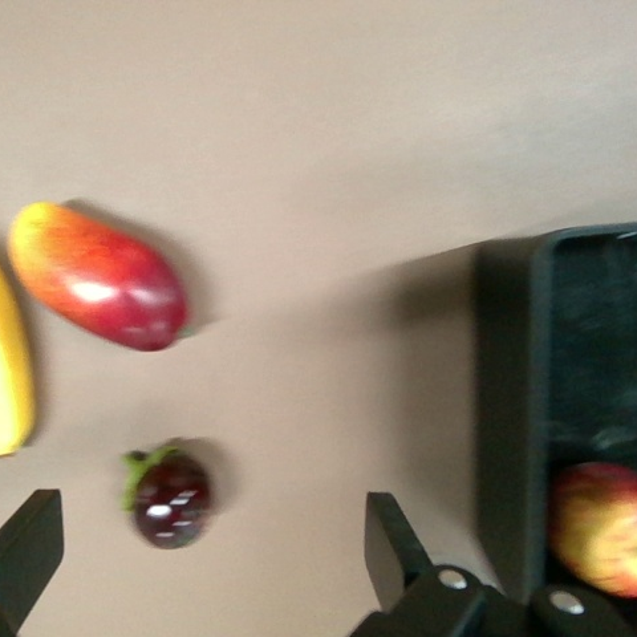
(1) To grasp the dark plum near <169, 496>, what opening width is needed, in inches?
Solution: 2.4 in
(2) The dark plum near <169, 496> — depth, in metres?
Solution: 0.324 m
